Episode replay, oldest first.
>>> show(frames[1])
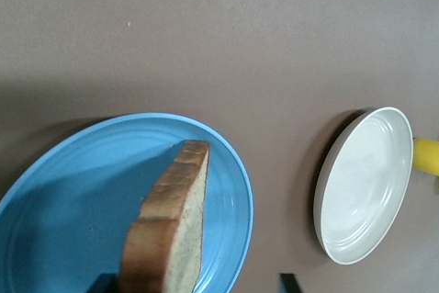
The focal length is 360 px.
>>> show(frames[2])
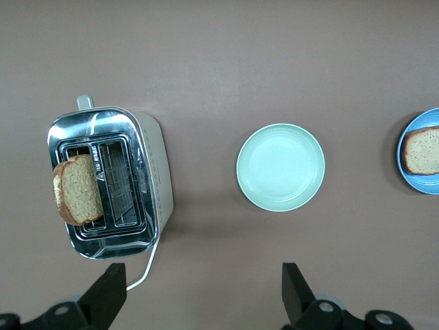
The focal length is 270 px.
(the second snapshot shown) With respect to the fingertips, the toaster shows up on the left side of the frame.
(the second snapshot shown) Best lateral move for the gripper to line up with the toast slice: left.
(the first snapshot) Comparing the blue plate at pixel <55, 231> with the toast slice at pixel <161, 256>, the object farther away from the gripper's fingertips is the blue plate.
